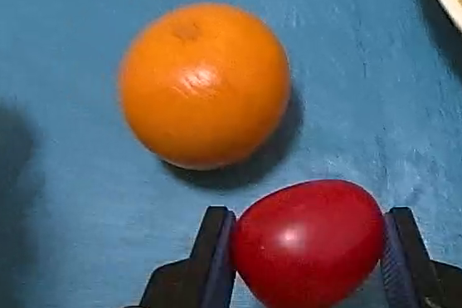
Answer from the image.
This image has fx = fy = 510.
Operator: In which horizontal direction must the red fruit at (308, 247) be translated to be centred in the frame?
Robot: left
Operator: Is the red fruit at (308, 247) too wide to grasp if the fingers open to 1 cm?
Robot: Yes.
